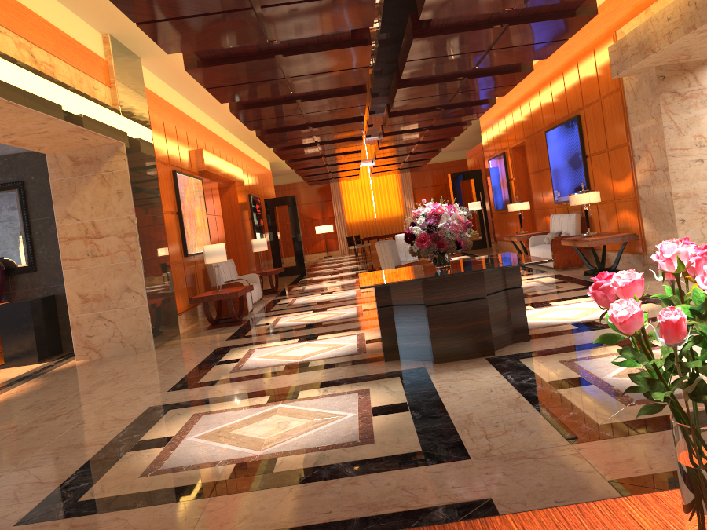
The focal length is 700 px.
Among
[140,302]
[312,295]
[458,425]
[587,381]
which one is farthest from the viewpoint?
[312,295]

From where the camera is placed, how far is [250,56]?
7.89m

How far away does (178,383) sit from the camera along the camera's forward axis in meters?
6.66

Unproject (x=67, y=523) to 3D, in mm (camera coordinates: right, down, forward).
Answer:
(-1388, 1251, 3474)

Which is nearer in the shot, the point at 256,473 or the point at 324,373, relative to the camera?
the point at 256,473

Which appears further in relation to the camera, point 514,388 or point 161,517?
point 514,388

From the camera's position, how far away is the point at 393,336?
6.25 meters

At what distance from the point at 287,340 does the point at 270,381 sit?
2286 mm

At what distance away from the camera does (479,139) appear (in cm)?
2912

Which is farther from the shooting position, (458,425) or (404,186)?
(404,186)

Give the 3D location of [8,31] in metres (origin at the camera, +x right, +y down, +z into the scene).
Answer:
(-3.18, -2.16, 6.38)

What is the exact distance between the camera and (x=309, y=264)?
2838 cm

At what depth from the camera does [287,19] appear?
6.53 meters

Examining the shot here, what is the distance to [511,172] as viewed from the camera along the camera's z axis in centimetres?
1713

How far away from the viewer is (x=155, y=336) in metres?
9.35

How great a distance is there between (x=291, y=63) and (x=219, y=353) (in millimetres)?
3536

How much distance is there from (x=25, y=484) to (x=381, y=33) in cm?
845

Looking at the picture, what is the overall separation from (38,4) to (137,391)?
13.5 ft

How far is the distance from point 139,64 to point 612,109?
704cm

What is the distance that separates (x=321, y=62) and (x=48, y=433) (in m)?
5.18

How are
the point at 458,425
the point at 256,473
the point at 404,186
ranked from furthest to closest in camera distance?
the point at 404,186, the point at 458,425, the point at 256,473

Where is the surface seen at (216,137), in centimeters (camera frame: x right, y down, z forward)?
(-319, -298, 1614)

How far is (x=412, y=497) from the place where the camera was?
316cm
